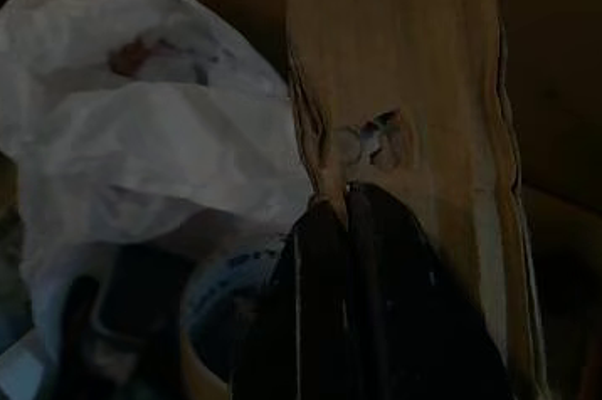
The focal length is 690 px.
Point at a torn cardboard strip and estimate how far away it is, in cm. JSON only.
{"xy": [396, 31], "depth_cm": 12.4}
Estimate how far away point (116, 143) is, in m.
0.27
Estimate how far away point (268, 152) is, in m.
0.27
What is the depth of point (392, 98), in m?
0.12
